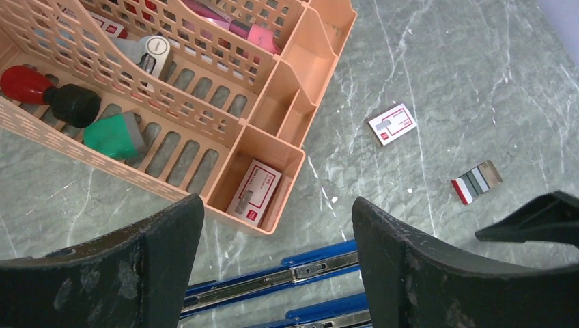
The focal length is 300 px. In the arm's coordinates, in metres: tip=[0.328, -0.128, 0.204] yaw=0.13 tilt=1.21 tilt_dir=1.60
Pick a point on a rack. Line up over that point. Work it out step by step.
Rack: at (304, 61)
Where the gripper would land: (247, 224)
Gap right in the picture ≈ 0.066 m
Gap up in the picture ≈ 0.213 m
Picture right, in the arm's axes = (cos(yaw), sin(yaw)) = (cos(0.13), sin(0.13)) = (0.992, 0.130)
Picture up, in the arm's axes = (-sin(yaw), cos(yaw)) = (-0.130, 0.992)
Move = gap right × picture right + gap up × picture up = 0.066 × (0.992, 0.130) + 0.213 × (-0.130, 0.992) = (0.038, 0.220) m
Goal = tip + move = (0.328, -0.128) + (0.038, 0.220) = (0.366, 0.092) m
Length of the move = √(0.038² + 0.220²) = 0.223 m
Lined up before the move (within 0.02 m)? 0.223 ≥ 0.02, so no
